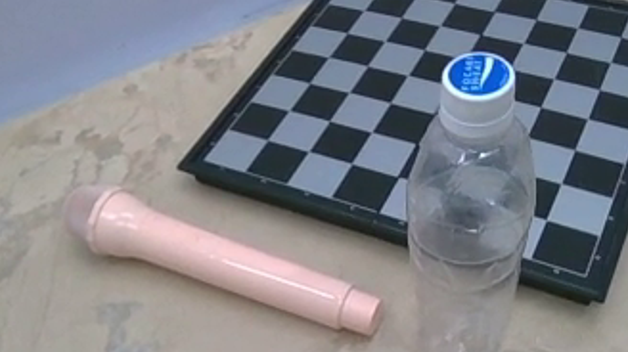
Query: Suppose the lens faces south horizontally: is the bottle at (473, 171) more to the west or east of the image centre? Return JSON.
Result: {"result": "west"}
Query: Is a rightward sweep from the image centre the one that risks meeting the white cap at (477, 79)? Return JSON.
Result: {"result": "yes"}
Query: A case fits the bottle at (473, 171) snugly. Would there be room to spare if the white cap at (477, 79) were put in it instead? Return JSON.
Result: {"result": "yes"}
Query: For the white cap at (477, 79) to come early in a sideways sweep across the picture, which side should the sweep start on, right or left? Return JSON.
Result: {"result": "right"}
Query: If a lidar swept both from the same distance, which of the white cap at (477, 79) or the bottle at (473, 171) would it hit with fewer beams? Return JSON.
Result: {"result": "the white cap"}
